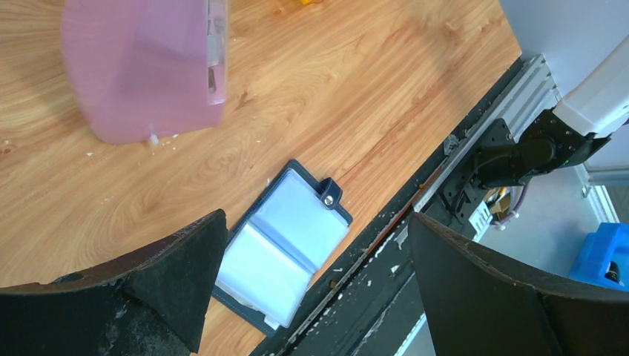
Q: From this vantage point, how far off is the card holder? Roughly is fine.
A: about 33cm
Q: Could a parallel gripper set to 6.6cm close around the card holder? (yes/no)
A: no
